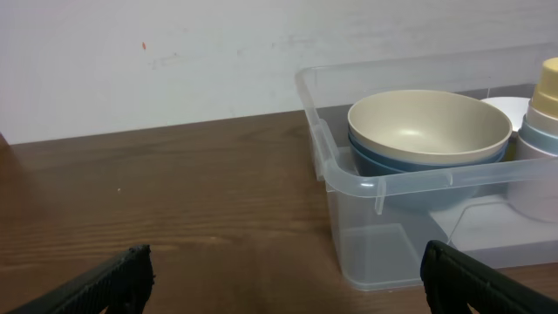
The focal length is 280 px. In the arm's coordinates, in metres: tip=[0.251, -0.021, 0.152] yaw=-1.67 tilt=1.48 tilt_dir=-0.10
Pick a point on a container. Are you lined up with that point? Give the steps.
Container: at (350, 178)
Spot straight below the gripper: below the picture
Error right in the picture ≈ 0.043 m
Error up in the picture ≈ 0.084 m
Picture right, in the arm's axes = (cos(yaw), sin(yaw)) = (cos(-1.67), sin(-1.67)) = (-0.099, -0.995)
Picture up, in the arm's axes = (-sin(yaw), cos(yaw)) = (0.995, -0.099)
Move = error right × picture right + error up × picture up = 0.043 × (-0.099, -0.995) + 0.084 × (0.995, -0.099) = (0.079, -0.051) m
New position = tip + move = (0.251, -0.021) + (0.079, -0.051) = (0.330, -0.072) m
Length of the move = √(0.079² + (-0.051)²) = 0.094 m
Lined up (within 0.02 m)? 0.094 ≥ 0.02, so no
